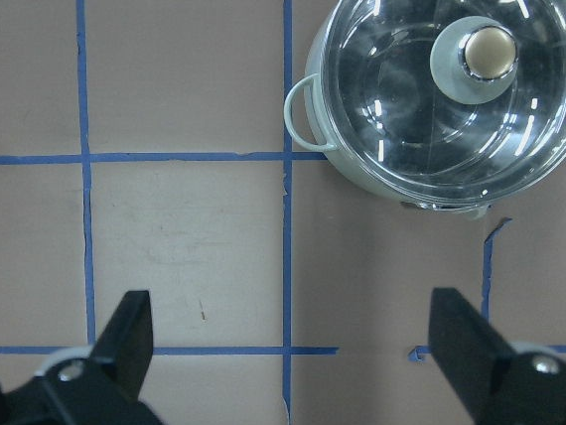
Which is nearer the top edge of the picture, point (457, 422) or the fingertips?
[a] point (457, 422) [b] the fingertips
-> b
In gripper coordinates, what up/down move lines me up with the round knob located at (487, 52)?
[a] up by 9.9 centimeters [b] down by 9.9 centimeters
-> a
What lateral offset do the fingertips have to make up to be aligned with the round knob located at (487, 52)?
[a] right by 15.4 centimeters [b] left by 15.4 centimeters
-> a
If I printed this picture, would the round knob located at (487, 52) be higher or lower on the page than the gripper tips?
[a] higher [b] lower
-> a
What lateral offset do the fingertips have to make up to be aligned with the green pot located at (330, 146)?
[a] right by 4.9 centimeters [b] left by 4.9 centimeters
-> a
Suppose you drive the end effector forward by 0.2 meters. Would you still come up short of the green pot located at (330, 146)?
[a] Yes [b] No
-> a
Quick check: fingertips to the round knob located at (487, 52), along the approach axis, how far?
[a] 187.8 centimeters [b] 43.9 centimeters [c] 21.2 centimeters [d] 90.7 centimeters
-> c
